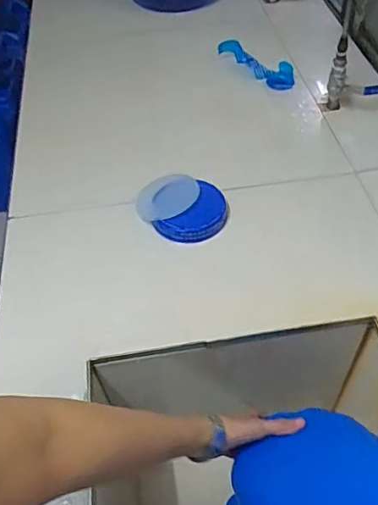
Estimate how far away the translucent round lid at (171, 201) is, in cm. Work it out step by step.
Endpoints: (136, 210), (199, 184)
True size ≈ 10.9 cm
Apparent size = √((199 − 136)² + (210 − 184)²) = 68 px
Focal length ≈ 510 px
Distance from the camera = focal length × true size / apparent size = 510 × 10.9 / 68 = 81.8 cm
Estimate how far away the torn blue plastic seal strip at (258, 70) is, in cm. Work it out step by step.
Endpoints: (217, 49), (295, 81)
True size ≈ 18.0 cm
Apparent size = √((295 − 217)² + (81 − 49)²) = 84 px
Distance from the camera = focal length × true size / apparent size = 510 × 18.0 / 84 = 109.3 cm
